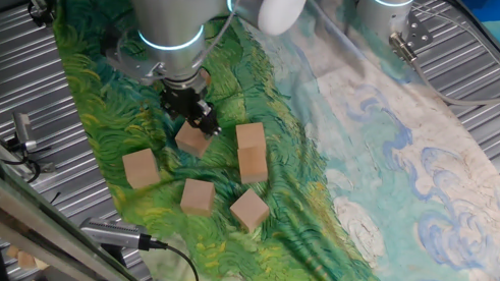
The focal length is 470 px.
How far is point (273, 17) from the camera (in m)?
0.671
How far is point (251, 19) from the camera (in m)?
0.696
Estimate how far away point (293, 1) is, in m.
0.677
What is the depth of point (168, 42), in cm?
70.8
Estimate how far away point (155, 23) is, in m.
0.675
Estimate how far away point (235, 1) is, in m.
0.692
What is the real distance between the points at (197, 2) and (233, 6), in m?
0.058
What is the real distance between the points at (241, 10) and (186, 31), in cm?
8.8
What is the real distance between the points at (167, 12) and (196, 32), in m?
0.076
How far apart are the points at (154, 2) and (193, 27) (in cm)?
8.8
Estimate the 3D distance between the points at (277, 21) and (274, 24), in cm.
0.6
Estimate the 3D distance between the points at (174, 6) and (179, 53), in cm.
10.4
